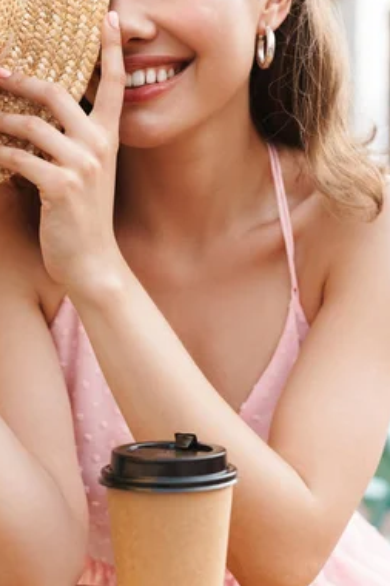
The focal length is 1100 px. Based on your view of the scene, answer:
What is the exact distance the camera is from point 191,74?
1.47 m

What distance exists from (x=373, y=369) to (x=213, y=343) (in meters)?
0.36

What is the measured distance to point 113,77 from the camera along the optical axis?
1.33 metres

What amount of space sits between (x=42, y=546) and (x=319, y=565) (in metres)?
0.32

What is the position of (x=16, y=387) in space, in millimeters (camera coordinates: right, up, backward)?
(-235, -124, -1447)

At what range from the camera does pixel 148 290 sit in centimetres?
176

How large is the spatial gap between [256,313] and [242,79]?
0.37 meters

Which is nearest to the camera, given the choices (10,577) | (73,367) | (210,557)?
(210,557)

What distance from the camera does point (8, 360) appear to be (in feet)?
4.85

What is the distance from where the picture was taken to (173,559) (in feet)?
2.92

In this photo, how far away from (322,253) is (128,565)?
804mm

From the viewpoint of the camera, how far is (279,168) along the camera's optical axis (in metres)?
1.77

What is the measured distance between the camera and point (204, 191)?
178 centimetres

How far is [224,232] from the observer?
178cm

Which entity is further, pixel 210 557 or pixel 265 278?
pixel 265 278

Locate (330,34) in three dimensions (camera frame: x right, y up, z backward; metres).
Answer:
(0.23, 0.43, -1.82)

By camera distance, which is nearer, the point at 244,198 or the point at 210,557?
the point at 210,557

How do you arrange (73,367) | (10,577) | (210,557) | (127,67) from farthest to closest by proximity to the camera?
1. (73,367)
2. (127,67)
3. (10,577)
4. (210,557)

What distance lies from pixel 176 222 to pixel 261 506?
2.25ft

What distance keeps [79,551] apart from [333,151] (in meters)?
0.75

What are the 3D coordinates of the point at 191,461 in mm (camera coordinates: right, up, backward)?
(-3, -133, -882)

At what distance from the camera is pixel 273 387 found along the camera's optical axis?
167cm

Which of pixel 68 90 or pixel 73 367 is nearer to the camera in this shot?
pixel 68 90
